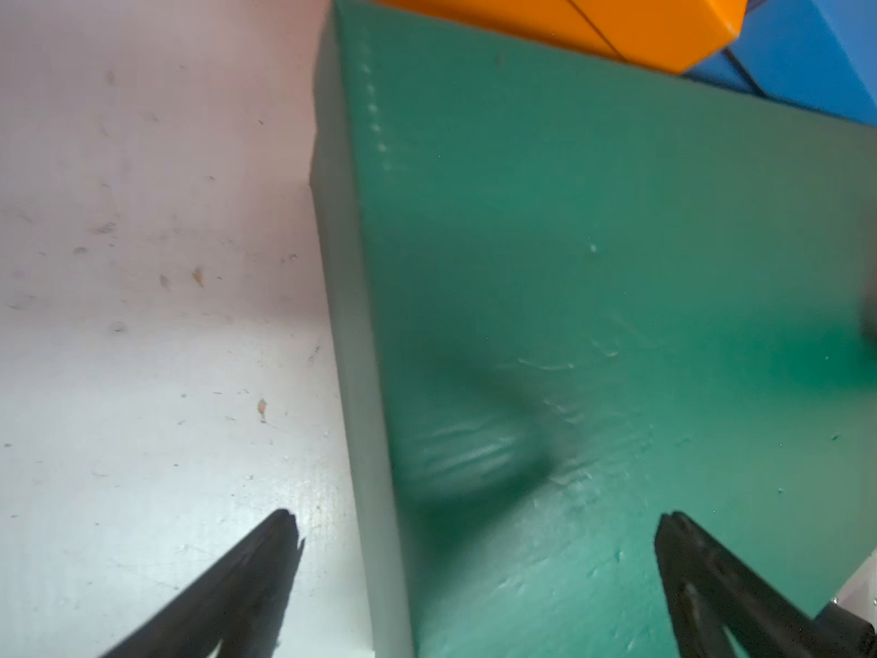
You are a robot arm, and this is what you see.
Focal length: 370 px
The end effector points straight at the orange shoebox after shifting 3.3 inches to the right and 4.8 inches up.
The approach-axis offset between the TCP and the orange shoebox is 5.4 inches.
